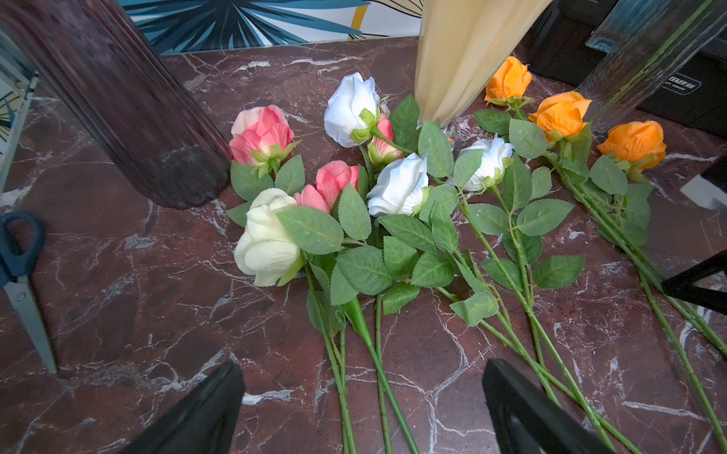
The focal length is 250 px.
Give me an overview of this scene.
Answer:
Long-stemmed roses in white, cream, pink and orange lie on a dark reddish-brown marbled surface. Vases stand around the back, and a pair of scissors rests at the left. Two dark gripper fingers reach in from the bottom edge.
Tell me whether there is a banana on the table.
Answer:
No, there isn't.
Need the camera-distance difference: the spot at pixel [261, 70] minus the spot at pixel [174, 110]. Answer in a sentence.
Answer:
It's 17.1 centimeters farther away.
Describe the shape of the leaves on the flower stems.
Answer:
The leaves are oval with pointed tips.
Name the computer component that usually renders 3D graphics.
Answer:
The graphics card (GPU).
